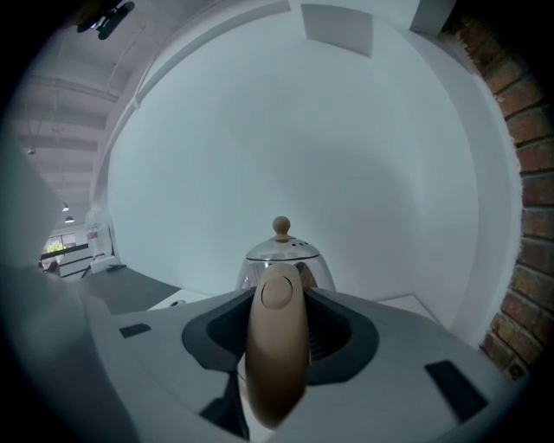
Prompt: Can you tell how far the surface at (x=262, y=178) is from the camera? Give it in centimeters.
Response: 29.0 cm

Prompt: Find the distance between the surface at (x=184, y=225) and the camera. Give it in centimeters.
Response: 37.6 cm

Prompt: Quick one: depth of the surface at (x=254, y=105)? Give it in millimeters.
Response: 276 mm

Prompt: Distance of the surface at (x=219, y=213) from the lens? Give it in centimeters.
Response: 33.2 cm

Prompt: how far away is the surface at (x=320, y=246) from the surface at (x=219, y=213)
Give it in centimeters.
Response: 26.9 cm

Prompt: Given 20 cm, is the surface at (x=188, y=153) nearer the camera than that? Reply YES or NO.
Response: NO

